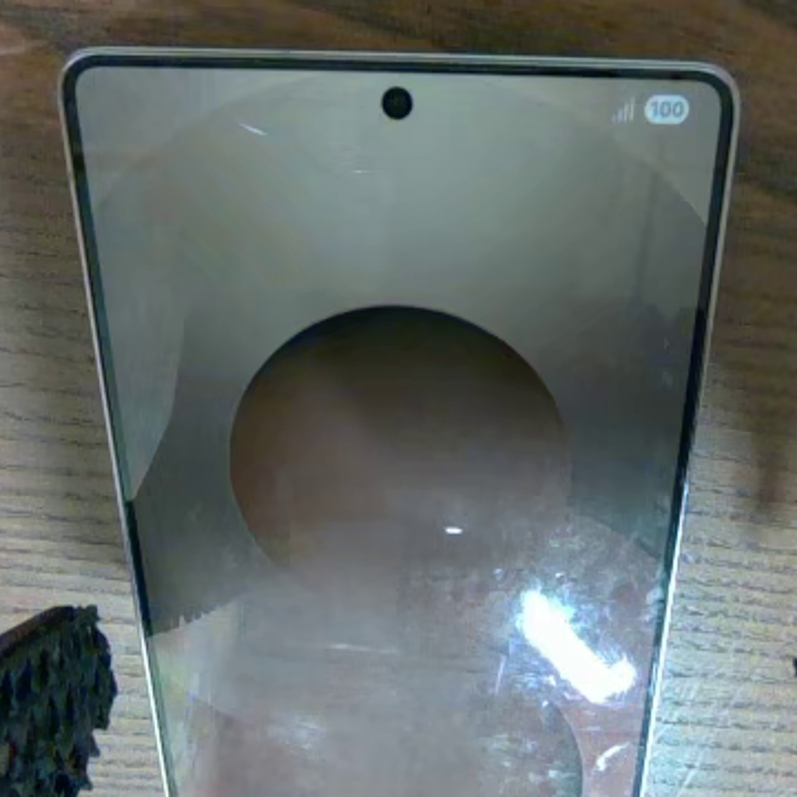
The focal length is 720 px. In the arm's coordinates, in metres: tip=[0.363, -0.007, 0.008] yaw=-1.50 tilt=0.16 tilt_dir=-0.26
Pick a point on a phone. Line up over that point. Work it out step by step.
Phone: pixel (401, 235)
Spot straight below the gripper: (462, 610)
Offset right in the picture ≈ -0.008 m
Offset up in the picture ≈ 0.054 m
Picture right, in the arm's axes = (cos(yaw), sin(yaw)) = (cos(-1.50), sin(-1.50)) = (0.071, -0.997)
Picture up, in the arm's axes = (-sin(yaw), cos(yaw)) = (0.997, 0.071)
Move = offset right × picture right + offset up × picture up = -0.008 × (0.071, -0.997) + 0.054 × (0.997, 0.071) = (0.053, 0.012) m
New position = tip + move = (0.363, -0.007) + (0.053, 0.012) = (0.416, 0.005) m
Distance to move = √(0.053² + 0.012²) = 0.054 m
Lined up already (within 0.02 m)? 0.054 ≥ 0.02, so no
